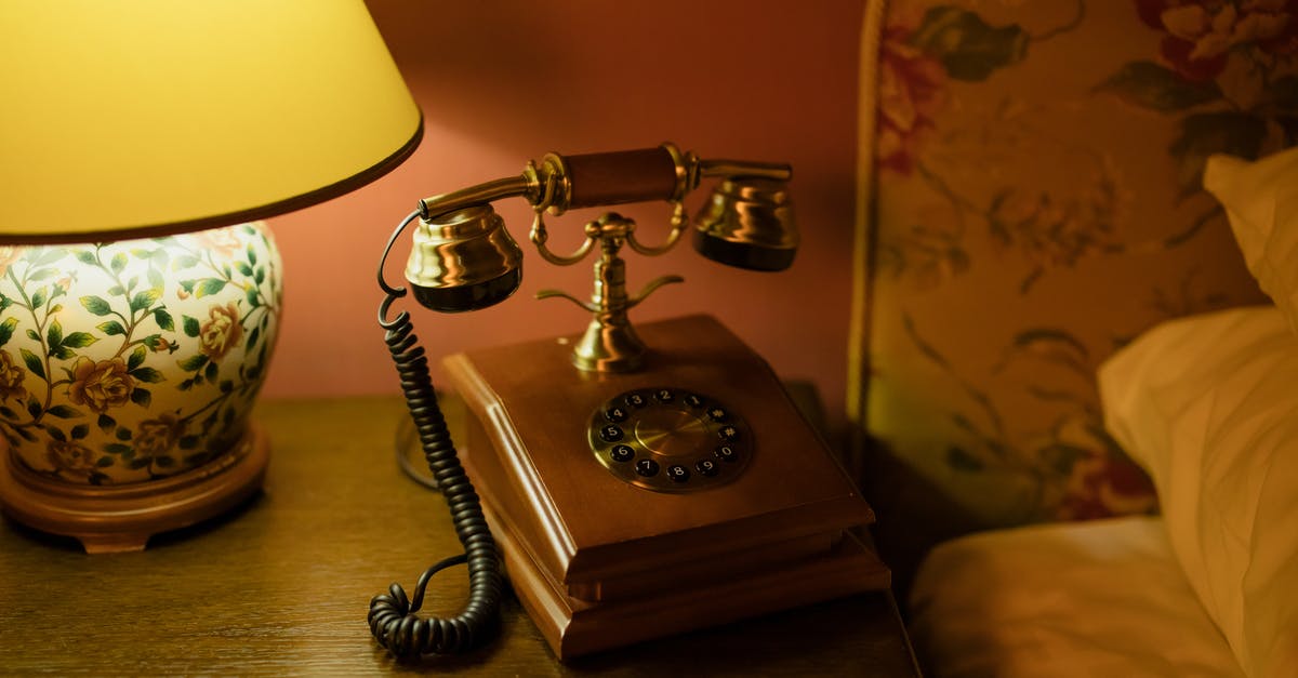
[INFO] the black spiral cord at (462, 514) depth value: 0.985 m
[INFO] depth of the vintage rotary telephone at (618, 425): 0.962 m
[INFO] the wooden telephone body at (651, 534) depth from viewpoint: 0.894 m
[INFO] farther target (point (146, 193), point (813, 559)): point (813, 559)
